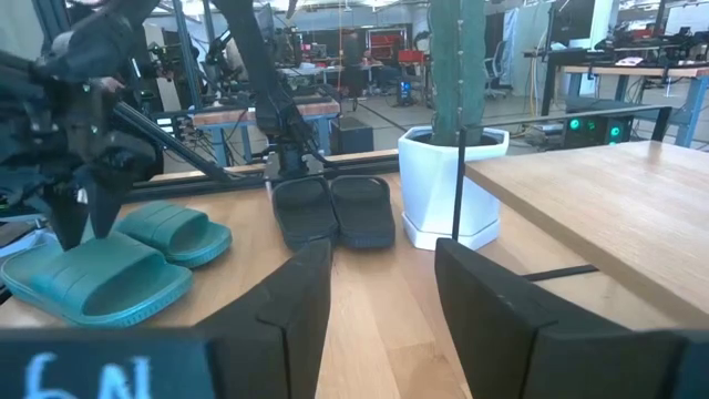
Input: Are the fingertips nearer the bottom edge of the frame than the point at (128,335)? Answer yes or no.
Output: No.
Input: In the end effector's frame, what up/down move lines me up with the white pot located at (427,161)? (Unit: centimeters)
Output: 5.2 down
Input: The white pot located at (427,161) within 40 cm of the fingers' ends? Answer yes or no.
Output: Yes.
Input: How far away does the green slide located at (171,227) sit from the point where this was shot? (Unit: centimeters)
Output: 45.8
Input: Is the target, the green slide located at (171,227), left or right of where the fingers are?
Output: left
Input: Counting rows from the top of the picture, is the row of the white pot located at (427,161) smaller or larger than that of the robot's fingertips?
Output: Smaller.
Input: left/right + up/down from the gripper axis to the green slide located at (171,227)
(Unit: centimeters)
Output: 24.6 to the left; 13.9 down
